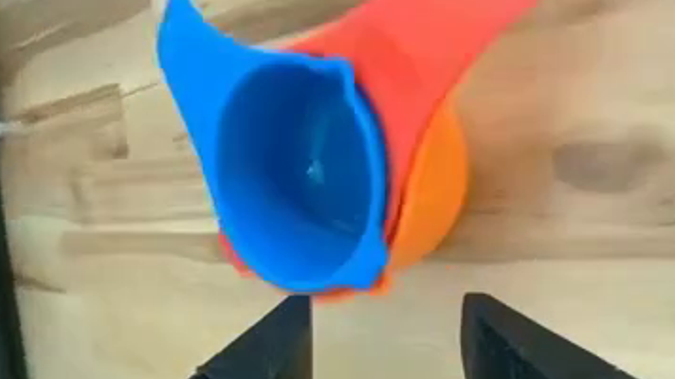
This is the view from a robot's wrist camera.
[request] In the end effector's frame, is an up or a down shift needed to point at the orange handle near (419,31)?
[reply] The gripper should go up.
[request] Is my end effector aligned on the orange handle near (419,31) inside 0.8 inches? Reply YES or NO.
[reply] NO
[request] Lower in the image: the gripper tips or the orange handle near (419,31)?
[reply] In the image, the gripper tips appear lower than the orange handle near (419,31).
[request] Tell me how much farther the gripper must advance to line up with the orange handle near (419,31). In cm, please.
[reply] 8.2 centimetres from the fingertips.
